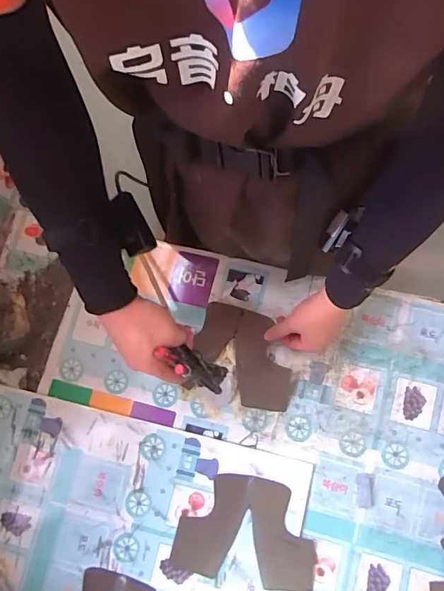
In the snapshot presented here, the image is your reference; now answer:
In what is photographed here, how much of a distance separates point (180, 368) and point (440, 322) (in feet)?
1.367

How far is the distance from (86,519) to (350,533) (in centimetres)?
39.6

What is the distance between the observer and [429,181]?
0.412 m

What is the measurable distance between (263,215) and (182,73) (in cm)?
18.2

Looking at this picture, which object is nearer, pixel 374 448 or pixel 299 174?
pixel 299 174

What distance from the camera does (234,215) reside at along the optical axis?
1.514 ft

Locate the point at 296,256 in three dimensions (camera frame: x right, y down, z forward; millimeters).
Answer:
(96, -49, 534)

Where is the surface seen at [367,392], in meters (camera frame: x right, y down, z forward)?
(0.225, 0.150, 0.627)

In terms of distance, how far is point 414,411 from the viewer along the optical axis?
60.8cm

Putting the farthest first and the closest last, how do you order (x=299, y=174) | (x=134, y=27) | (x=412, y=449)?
(x=412, y=449) → (x=299, y=174) → (x=134, y=27)

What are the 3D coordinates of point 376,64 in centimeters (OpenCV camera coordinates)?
(9.3, -13.8, 25.3)

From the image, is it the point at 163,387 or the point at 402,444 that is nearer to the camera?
the point at 402,444

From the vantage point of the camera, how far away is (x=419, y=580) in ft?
1.841

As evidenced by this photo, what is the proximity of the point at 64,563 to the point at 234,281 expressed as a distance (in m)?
0.497

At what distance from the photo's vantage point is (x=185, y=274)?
2.346 feet

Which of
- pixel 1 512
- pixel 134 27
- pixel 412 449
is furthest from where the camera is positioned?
pixel 1 512

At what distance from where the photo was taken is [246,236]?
494 mm

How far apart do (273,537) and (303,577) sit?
0.070 meters

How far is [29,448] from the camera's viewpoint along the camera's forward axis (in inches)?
26.67

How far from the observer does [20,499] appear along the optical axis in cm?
66.1

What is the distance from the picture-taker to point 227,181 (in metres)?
0.435

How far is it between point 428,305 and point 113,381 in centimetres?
51.4
